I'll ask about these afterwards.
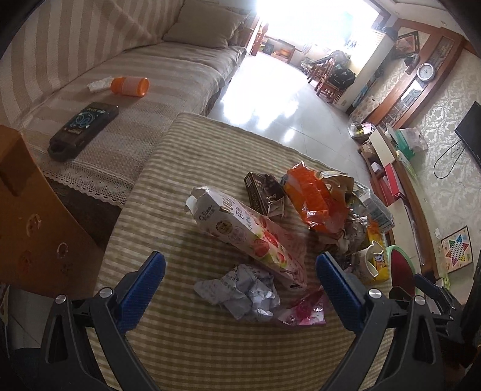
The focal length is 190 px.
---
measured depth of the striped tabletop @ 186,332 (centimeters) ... 15.4
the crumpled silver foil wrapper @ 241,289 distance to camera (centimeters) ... 16.1
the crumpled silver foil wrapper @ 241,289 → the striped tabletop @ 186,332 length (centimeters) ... 8.1
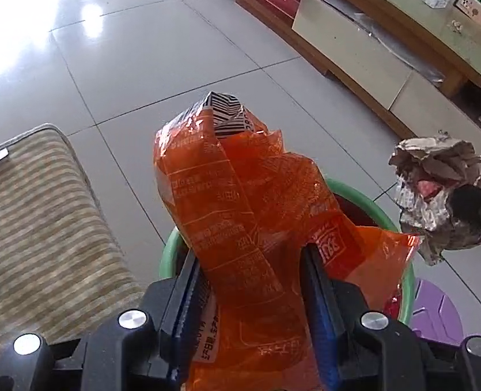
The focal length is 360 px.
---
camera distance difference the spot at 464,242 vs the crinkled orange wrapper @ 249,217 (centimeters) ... 6.8
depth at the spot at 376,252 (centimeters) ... 13.6
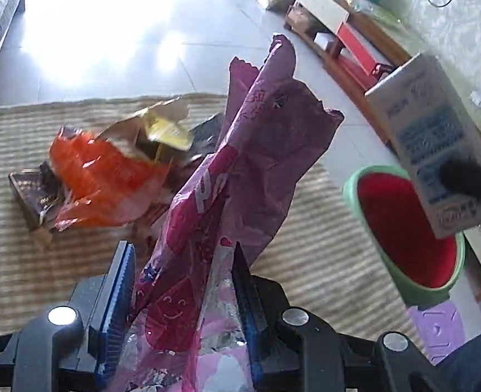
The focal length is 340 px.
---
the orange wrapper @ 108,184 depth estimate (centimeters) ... 25.1
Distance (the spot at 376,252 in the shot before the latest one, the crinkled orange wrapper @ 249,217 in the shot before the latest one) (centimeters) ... 6.5
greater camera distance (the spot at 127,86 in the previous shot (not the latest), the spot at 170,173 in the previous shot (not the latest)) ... spot at 127,86 in the previous shot (not the latest)
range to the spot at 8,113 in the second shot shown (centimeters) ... 88.7
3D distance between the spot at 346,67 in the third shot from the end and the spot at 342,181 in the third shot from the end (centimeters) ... 319.8
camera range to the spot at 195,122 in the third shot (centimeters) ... 44.0
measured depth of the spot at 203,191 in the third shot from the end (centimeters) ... 17.0
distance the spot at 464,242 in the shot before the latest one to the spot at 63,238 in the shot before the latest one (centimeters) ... 29.6
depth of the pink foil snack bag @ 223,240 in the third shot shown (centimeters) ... 11.0
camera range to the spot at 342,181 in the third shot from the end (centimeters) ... 22.9
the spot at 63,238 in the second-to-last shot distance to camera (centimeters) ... 27.5
